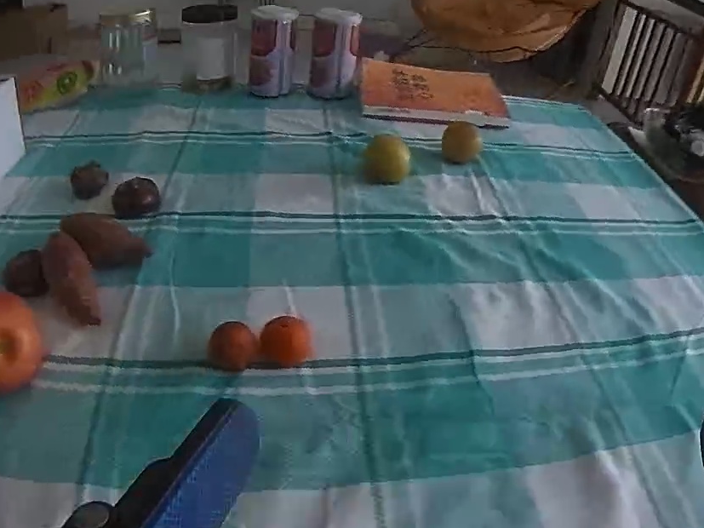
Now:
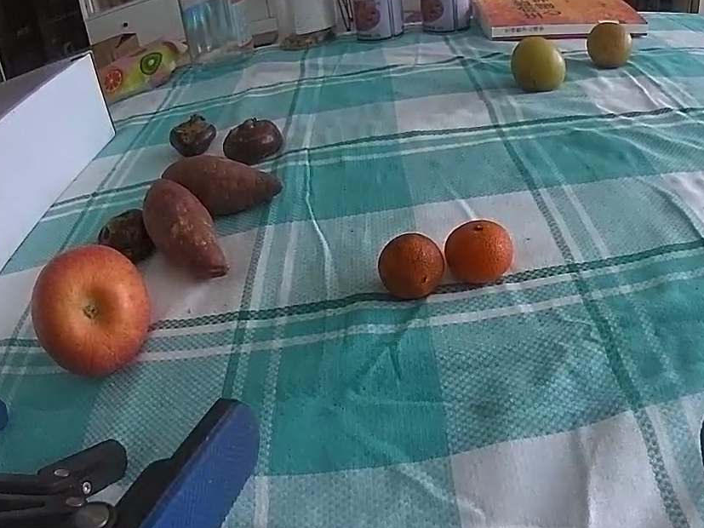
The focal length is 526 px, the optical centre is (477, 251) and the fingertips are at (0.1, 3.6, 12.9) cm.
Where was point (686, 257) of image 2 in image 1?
[451, 365]
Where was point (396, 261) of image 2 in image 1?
[222, 342]
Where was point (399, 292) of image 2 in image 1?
[222, 364]
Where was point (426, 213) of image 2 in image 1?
[258, 295]
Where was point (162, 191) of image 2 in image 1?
[58, 244]
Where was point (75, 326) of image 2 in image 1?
out of view
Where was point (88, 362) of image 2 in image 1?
out of view
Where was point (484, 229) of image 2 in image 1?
[290, 325]
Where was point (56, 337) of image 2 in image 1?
out of view
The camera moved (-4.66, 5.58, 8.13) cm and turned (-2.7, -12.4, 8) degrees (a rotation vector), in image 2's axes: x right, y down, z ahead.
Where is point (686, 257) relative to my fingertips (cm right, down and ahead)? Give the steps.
Match in image 1: (451, 365)
Lens distortion: too large to triangulate
Estimated depth: about 28.0 cm
Right of the camera: about 11.8 cm
Down from the camera: about 0.4 cm
From the fingertips = (right, down, depth) - fingertips = (11.8, 0.4, 28.0) - (0.1, 3.6, 12.9) = (11.7, -3.2, 15.1) cm
Is that point where the fingertips would close? no
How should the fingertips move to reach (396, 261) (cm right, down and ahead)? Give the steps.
Match in image 1: (222, 342)
Lens distortion: too large to triangulate
Estimated depth: about 25.0 cm
Right of the camera = (x - centre x) * depth / focal length = (396 - 477) * 25.0 / 526 = -3.8 cm
Down from the camera = (y - centre y) * depth / focal length = (261 - 251) * 25.0 / 526 = 0.5 cm
From the fingertips = (right, down, depth) - fingertips = (-3.8, 0.5, 25.0) - (0.1, 3.6, 12.9) = (-3.9, -3.1, 12.1) cm
Is that point where the fingertips would close? no
